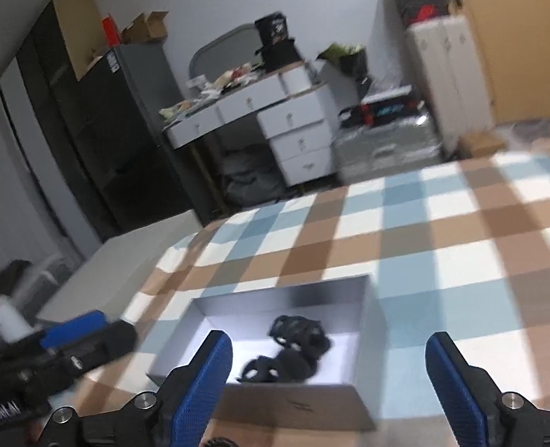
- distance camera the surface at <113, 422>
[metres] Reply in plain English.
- The camera's distance to the surface at <113, 422> comes out to 0.07 m.
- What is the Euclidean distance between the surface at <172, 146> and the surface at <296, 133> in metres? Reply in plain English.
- distance from the surface at <172, 146> to the surface at <296, 133> is roughly 0.85 m
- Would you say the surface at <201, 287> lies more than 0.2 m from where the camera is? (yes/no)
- Yes.
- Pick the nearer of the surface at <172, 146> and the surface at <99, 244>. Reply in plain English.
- Out of the surface at <172, 146> and the surface at <99, 244>, closest to the camera is the surface at <172, 146>.
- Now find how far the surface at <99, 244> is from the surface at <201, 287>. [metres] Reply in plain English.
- The actual distance between the surface at <201, 287> and the surface at <99, 244> is close to 2.82 m.
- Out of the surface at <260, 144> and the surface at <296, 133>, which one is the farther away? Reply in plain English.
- In this photo, of the surface at <260, 144> and the surface at <296, 133>, the more distant one is the surface at <260, 144>.
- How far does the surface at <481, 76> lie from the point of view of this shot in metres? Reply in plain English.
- The surface at <481, 76> lies at roughly 1.14 m from the camera.
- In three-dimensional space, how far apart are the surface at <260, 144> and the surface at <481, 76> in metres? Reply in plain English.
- From the surface at <260, 144> to the surface at <481, 76> it is 1.43 m.
